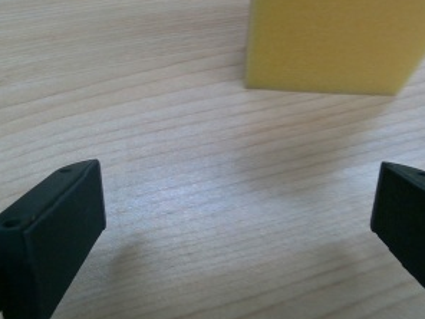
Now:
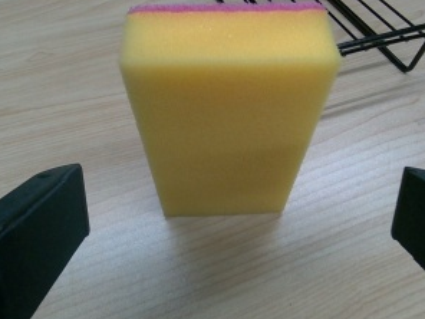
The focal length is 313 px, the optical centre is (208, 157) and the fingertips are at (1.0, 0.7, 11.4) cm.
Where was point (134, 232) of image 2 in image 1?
[205, 101]
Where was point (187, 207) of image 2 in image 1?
[277, 80]
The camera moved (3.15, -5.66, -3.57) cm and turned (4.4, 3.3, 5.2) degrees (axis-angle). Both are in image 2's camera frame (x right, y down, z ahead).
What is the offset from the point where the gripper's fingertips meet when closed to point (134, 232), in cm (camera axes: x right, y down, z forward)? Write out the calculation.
Same point in image 1: (205, 101)
Lens distortion: small
Corrected for the turn = (205, 101) rotated by (-4.4, -3.3, -5.2) degrees = (183, 127)
Parallax in y = 127 − 232 = -105 px
Pixels from centre = 127 − 157 = -30 px
Depth = (focal length × move down − pixels from centre × move ahead) ÷ parallax = (313 × (-5.66) − (-30) × (-3.57)) ÷ (-105) = (-1771.58 − 107.1) ÷ (-105) = -1878.68 ÷ (-105) = 17.9 cm
Right of the camera = (x − centre x) × depth ÷ focal length = (134 − 208) × 17.9 ÷ 313 = -4.2 cm
Down from the camera = (y − centre y) × depth ÷ focal length = (232 − 157) × 17.9 ÷ 313 = 4.3 cm
From the fingertips = (right, down, depth) − fingertips = (-4.2, 4.3, 17.9) − (1.0, 0.7, 11.4) = (-5.2, 3.6, 6.5) cm
Between the fingers? no
